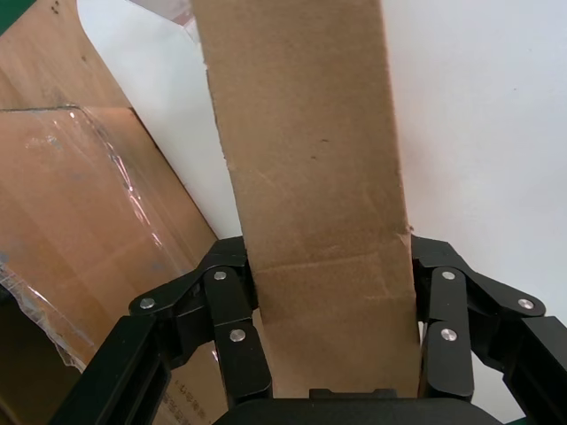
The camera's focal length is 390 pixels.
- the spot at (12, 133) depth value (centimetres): 21
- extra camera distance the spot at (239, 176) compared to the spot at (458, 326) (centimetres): 3
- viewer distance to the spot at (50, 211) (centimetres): 21
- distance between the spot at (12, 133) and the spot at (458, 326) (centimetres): 24
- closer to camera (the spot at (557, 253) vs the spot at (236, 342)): spot at (236, 342)
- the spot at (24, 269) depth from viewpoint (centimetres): 18
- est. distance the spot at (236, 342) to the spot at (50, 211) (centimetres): 16
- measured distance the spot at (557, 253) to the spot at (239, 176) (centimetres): 33
